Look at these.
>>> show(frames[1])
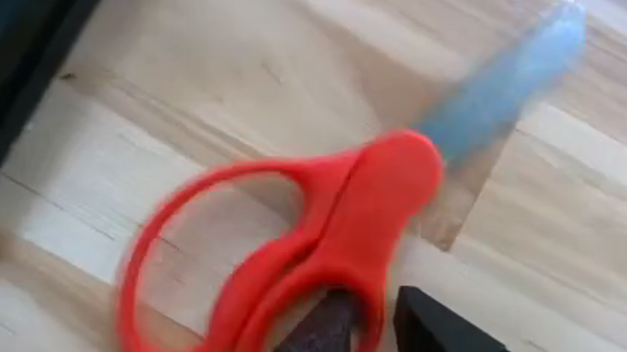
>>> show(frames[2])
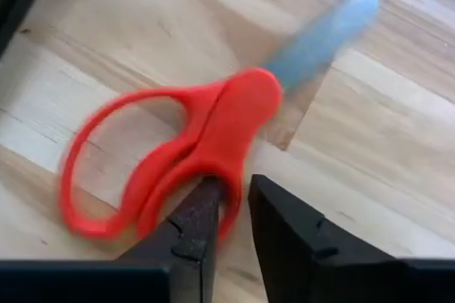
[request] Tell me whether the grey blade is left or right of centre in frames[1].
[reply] Right
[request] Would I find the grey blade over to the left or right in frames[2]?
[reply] Right
